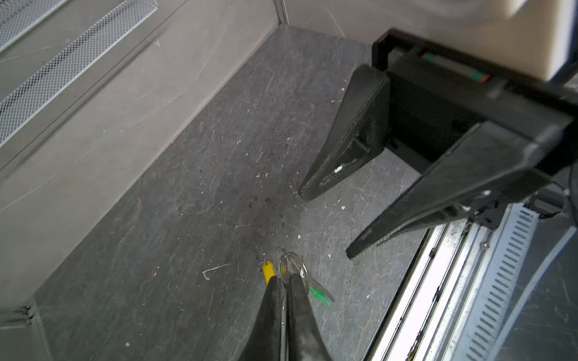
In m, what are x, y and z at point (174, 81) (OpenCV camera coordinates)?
(-0.347, -0.281, 0.611)

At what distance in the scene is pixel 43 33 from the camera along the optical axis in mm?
389

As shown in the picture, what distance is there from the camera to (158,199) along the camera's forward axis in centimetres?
58.6

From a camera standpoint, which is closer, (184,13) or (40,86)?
(40,86)

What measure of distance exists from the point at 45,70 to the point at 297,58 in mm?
612

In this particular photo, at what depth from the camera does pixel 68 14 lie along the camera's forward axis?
399 millimetres

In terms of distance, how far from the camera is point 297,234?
457mm

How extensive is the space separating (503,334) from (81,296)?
0.870m

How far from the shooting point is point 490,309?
1.118 feet

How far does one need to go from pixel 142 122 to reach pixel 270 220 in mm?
471

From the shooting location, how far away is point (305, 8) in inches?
28.69

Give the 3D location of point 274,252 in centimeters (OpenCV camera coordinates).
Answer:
(-3.2, 14.4, 45.3)

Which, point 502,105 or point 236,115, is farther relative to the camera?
point 236,115

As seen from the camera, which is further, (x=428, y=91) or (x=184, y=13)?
(x=184, y=13)

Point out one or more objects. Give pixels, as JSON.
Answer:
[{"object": "keyring", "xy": [269, 272]}]

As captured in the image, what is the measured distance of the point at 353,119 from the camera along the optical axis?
4.27 inches

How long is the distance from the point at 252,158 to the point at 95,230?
50.0 cm

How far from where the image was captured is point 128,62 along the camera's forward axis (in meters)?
0.506
